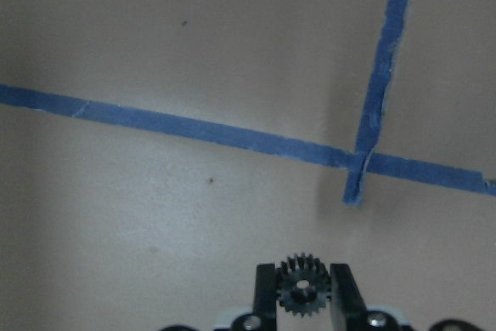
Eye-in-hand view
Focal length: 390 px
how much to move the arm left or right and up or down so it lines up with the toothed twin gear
1 millimeter to the left; 13 millimeters up
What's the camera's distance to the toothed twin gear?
144 millimeters
